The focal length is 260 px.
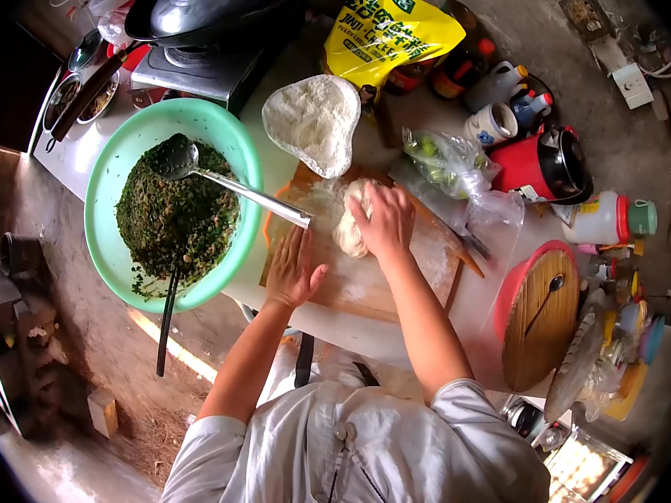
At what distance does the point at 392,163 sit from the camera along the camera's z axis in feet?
1.66

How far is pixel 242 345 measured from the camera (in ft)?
1.14

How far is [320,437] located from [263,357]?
16.1 cm

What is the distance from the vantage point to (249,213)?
0.37m

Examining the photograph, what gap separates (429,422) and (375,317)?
29.0cm

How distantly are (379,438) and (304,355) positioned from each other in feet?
1.13

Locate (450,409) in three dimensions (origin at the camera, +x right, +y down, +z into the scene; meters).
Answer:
(0.133, 0.185, 0.235)

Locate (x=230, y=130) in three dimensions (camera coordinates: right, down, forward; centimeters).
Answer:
(-17.2, -19.7, 36.2)

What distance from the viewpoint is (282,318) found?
412mm

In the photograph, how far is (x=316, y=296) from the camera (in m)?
0.50

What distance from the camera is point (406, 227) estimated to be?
40.1 cm

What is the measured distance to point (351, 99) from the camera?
420mm

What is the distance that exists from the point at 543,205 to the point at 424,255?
0.44m

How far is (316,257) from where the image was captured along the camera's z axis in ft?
1.55

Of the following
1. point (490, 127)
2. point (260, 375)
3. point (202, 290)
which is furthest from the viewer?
point (490, 127)

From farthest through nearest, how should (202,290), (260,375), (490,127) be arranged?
1. (490,127)
2. (202,290)
3. (260,375)

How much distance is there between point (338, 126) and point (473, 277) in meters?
0.46

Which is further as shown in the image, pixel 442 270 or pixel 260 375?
pixel 442 270

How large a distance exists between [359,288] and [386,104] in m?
0.41

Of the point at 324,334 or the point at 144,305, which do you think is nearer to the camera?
the point at 144,305

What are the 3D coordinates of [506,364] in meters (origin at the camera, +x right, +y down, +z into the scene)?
(0.373, 0.250, 0.431)

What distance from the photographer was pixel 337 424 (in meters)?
0.23
